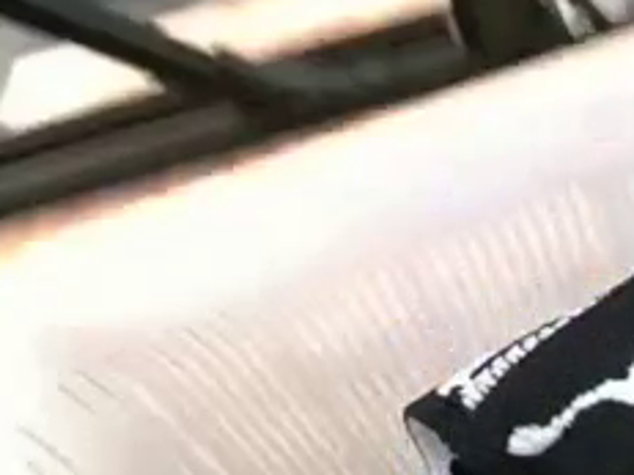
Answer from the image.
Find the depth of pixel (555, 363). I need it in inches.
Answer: 3.7in
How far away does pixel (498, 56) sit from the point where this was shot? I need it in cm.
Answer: 51.7cm
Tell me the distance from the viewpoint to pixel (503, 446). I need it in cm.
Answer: 9.0cm
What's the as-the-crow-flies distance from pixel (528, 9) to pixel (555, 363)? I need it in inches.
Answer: 17.5in
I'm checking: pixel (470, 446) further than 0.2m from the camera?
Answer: Nope
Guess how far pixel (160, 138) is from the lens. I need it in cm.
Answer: 58.1cm
